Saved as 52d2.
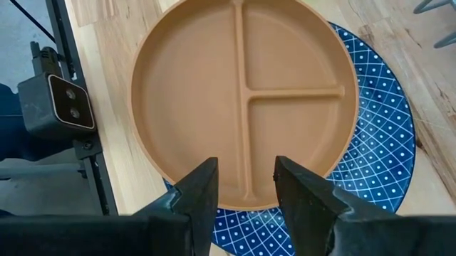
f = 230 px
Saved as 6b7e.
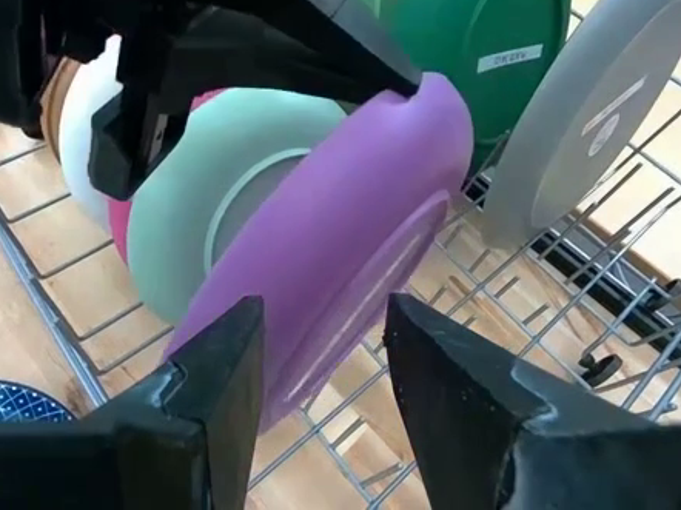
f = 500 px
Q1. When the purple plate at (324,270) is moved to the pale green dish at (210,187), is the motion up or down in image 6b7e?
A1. up

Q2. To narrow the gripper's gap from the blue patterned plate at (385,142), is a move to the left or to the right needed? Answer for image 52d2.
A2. right

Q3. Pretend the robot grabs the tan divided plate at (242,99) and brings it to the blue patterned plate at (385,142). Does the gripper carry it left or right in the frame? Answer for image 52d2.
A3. right

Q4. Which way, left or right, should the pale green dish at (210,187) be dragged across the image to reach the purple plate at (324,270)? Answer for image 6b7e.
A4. right

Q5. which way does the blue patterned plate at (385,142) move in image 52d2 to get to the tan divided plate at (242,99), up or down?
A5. up

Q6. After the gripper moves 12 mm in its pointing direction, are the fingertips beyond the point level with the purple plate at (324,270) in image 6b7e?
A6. nope

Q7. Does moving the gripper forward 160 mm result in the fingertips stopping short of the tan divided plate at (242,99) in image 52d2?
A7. nope

